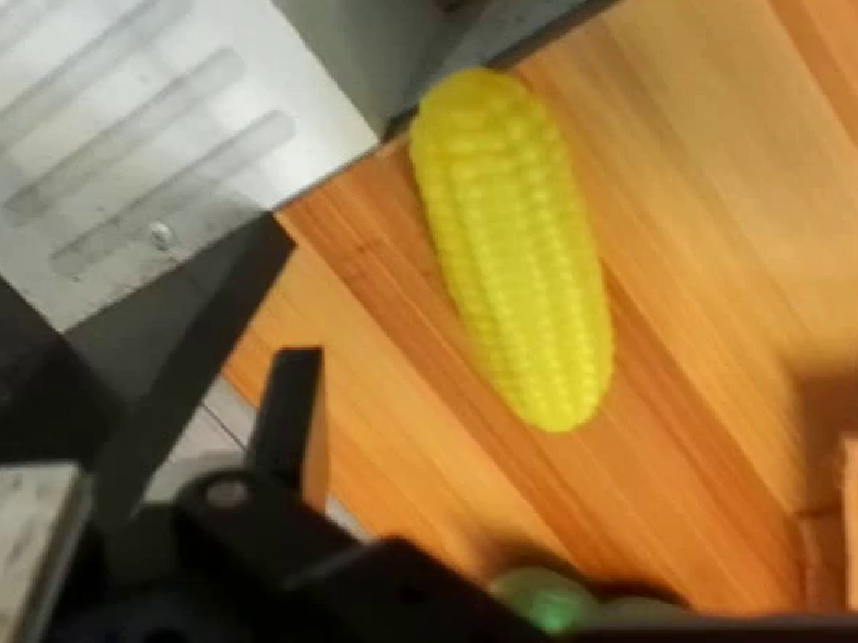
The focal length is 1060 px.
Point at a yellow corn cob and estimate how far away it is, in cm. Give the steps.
Position in the image: (514, 247)
Edge pixels: (439, 272), (594, 231)
Size in pixels = √((594 − 439)² + (272 − 231)²) = 160 px
Physical size ≈ 3.5 cm
Depth = focal length × physical size ÷ size in pixels = 1060 × 3.5 ÷ 160 = 23.2 cm
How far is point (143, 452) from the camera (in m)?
0.20
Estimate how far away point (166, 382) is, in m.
0.21
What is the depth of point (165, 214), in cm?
26.5
